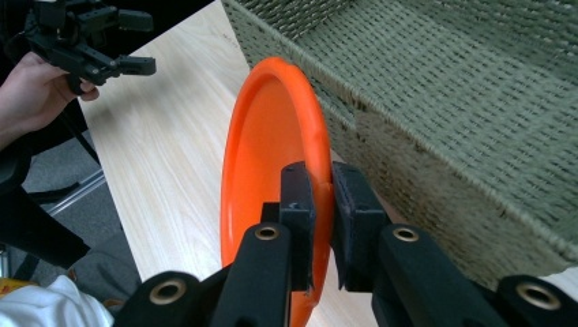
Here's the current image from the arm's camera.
<question>What distance separates point (165, 101) from point (556, 161)? I need it in millimetres. Just the number.</question>
<answer>481</answer>
<question>Is point (556, 161) at a shallower depth than point (165, 101)? Write 1 for yes and 0 for no.</question>
<answer>1</answer>
<question>Between point (442, 143) and point (342, 121), which is further from where the shot was taken?</question>
<answer>point (442, 143)</answer>
<question>what depth is point (402, 67) at
I need it in millimetres. Just the number.</question>
<answer>368</answer>
<question>Now determine: point (522, 250) or point (363, 297), which is farther from the camera?</question>
<answer>point (363, 297)</answer>
<question>How far are point (363, 297) and point (442, 143) from each other? I need it in millimetres. Just the number.</question>
<answer>174</answer>
